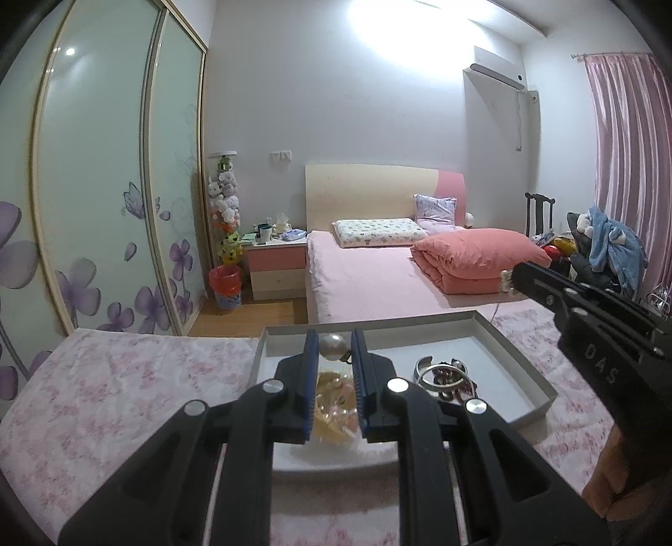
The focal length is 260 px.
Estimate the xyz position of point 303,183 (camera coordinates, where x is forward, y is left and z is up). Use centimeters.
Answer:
(200.6, 25.8, 73.9)

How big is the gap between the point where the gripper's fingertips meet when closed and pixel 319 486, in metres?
0.146

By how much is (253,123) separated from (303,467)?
2.205 meters

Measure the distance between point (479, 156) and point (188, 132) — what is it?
2.596 m

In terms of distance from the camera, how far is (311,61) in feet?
5.304

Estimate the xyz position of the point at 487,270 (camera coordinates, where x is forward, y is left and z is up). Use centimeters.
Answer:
(105.0, -70.6, 1.8)

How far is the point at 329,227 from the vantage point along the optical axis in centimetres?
208.7

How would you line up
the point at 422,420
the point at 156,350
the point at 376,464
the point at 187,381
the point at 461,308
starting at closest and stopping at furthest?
1. the point at 422,420
2. the point at 376,464
3. the point at 187,381
4. the point at 156,350
5. the point at 461,308

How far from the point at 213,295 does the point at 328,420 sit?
205.3cm

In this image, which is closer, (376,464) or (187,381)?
(376,464)

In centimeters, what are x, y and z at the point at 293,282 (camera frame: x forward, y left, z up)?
(193.2, 31.5, -6.6)

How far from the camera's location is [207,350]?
0.328m

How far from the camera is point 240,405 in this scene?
2.65 inches

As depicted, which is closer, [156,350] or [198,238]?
[156,350]

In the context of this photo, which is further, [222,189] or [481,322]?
[222,189]

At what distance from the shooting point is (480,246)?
3.639 ft

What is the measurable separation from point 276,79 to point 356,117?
0.760 m

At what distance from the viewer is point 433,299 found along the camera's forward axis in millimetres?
1101

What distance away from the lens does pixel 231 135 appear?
1776mm

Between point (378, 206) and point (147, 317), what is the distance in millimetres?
1852

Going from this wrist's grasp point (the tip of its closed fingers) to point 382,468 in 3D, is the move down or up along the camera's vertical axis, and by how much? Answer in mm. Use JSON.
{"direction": "down", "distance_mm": 120}

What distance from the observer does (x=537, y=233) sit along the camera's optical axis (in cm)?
195.3

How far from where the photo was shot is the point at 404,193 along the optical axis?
206.5cm

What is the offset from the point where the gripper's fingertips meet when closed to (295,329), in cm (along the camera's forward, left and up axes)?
(20.6, 5.2, -3.9)

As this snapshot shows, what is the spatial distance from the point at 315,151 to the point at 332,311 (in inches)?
57.35

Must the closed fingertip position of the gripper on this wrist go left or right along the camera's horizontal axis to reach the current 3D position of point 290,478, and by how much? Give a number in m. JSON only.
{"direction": "left", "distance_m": 0.035}

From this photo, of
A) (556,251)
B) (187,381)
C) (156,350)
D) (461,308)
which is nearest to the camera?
(187,381)
